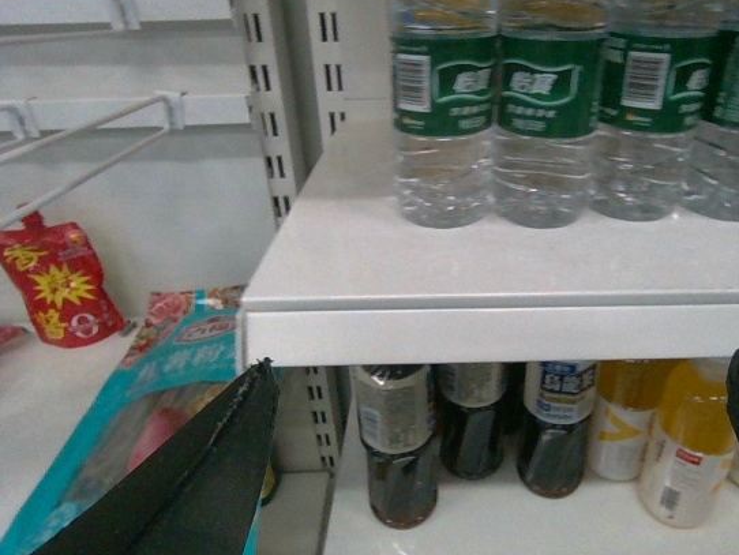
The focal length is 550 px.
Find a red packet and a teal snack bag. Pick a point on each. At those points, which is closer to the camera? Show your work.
Red packet: pixel (56, 285), depth ≈ 60.4 cm
Teal snack bag: pixel (149, 386), depth ≈ 52.5 cm
Comparison: 52.5 < 60.4
Closer to the camera: teal snack bag
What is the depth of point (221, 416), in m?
0.081
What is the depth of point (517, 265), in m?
0.311
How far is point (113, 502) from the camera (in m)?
0.066
